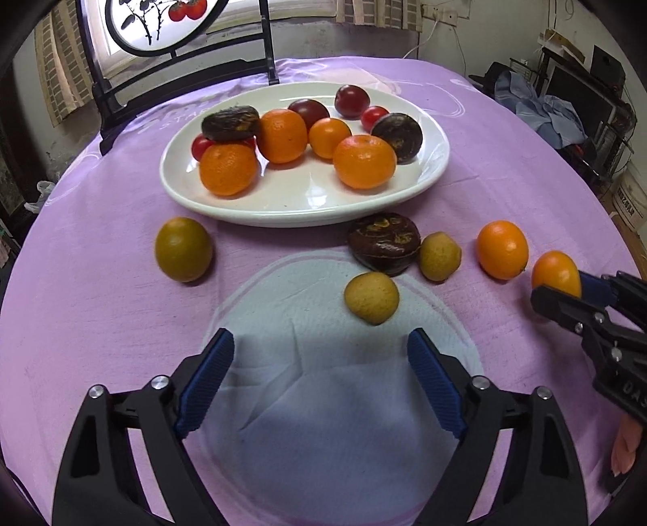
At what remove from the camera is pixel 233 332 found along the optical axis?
128 mm

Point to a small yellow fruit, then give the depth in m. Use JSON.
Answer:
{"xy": [371, 297], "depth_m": 0.115}

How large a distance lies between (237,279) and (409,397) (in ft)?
0.385

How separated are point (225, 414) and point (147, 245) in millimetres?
141

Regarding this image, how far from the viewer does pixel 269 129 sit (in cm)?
16.2

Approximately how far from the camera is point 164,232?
12.6 cm

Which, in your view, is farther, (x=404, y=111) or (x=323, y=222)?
(x=404, y=111)

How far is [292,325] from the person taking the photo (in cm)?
12.9

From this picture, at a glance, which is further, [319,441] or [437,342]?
[437,342]

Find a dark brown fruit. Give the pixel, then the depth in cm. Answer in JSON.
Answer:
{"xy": [384, 243], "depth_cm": 12.9}

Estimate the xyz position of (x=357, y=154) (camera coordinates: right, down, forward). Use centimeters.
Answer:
(2.4, -7.2, 14.9)

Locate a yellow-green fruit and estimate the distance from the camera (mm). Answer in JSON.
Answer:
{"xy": [440, 256], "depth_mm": 124}

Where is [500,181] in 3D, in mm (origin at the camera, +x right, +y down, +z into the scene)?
(182, -85, 190)

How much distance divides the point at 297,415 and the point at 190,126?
0.273 meters

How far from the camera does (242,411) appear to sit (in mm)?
105

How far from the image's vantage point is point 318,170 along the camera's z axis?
18.7cm

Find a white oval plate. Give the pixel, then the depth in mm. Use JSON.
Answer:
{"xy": [435, 170], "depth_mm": 143}

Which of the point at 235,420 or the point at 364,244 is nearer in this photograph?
the point at 235,420

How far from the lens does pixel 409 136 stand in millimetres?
169

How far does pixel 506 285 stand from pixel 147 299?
24.4cm

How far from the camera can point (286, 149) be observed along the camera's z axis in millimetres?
173

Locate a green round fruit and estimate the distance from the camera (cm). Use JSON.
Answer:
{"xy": [184, 249], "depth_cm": 12.5}
